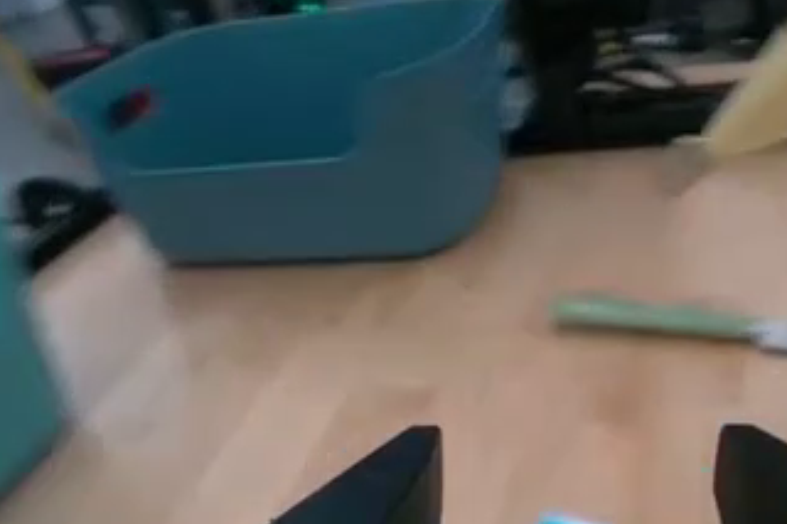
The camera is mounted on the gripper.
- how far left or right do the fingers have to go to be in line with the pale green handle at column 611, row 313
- right 4 cm
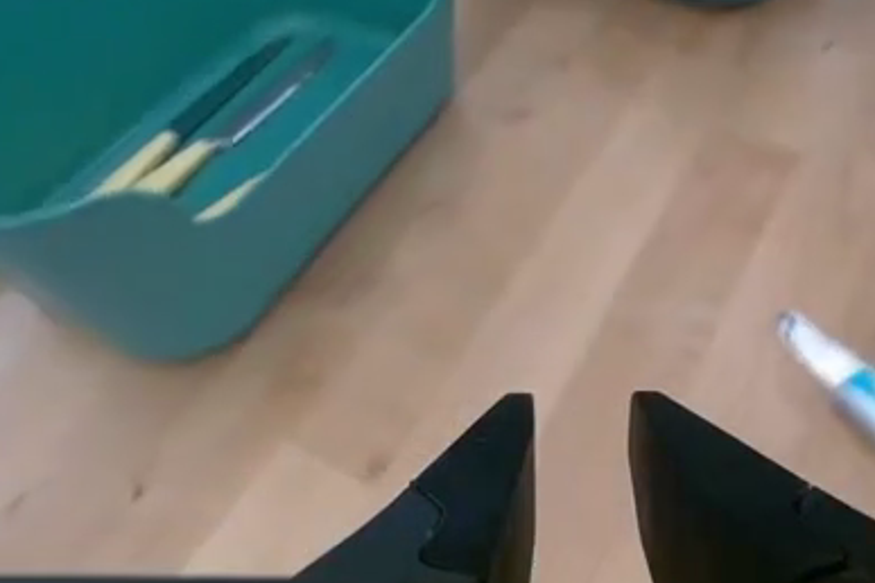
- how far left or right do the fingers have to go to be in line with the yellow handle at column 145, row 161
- left 22 cm
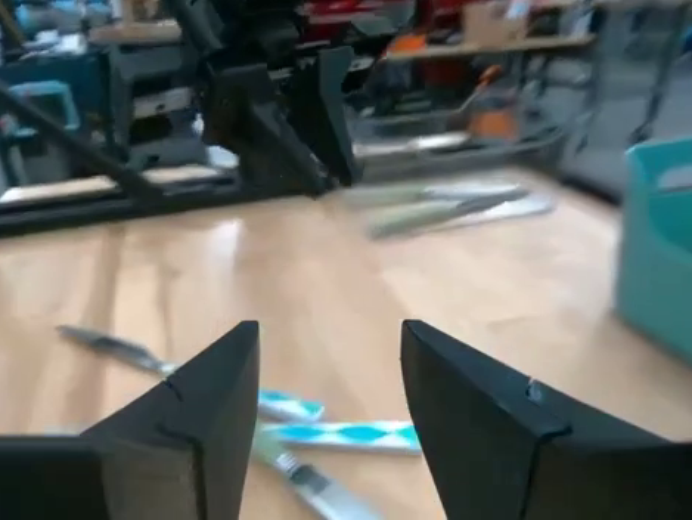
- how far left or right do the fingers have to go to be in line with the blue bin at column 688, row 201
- right 30 cm
